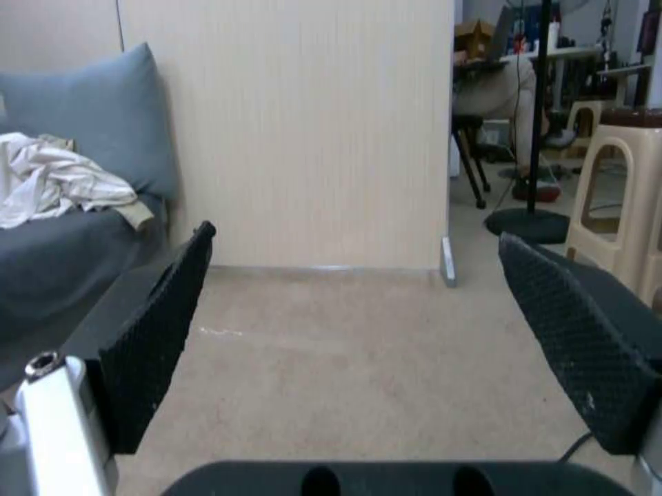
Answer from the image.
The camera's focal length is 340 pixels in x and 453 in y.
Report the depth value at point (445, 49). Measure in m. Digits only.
1.134
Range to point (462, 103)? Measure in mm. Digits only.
1888
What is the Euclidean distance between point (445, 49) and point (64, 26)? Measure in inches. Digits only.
57.9
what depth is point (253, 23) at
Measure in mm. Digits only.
1206
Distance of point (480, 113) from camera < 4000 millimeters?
Yes
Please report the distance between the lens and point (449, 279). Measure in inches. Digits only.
46.9
